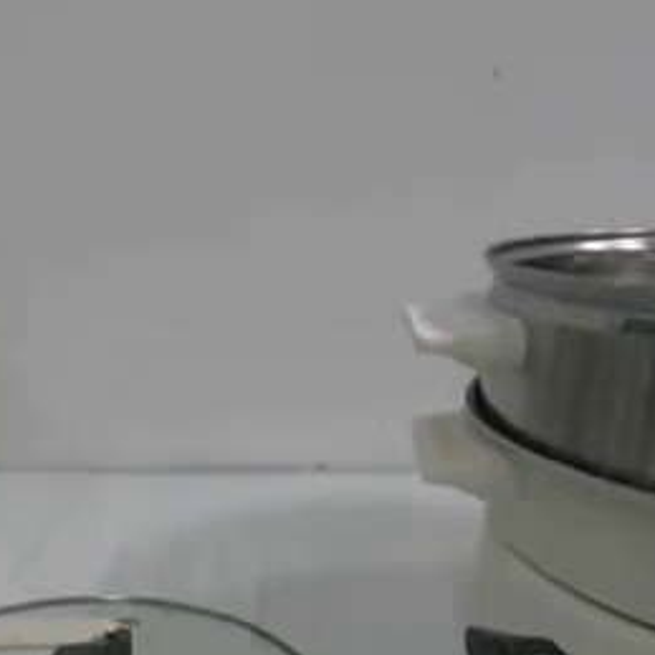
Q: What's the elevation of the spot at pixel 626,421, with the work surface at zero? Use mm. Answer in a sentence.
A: It's 180 mm up.
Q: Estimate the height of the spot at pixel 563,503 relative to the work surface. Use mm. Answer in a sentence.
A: Its height is 138 mm.
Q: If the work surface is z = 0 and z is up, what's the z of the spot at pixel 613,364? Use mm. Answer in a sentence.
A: Its height is 199 mm.
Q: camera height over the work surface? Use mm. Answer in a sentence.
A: The camera is at 276 mm.
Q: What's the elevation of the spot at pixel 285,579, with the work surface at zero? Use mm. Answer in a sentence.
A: Its height is 0 mm.
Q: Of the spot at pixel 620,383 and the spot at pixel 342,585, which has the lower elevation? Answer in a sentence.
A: The spot at pixel 342,585 is lower.
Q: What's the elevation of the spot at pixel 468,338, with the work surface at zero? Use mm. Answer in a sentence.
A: Its height is 197 mm.
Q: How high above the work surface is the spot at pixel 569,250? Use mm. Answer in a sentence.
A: Its height is 217 mm.
